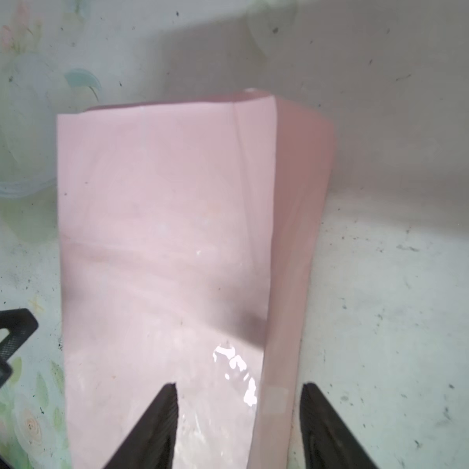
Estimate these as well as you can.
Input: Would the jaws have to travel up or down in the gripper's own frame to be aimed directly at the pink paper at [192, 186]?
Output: up
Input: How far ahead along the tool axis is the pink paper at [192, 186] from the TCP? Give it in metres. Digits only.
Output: 0.045
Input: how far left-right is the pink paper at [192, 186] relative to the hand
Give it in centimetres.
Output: 1.7 to the left
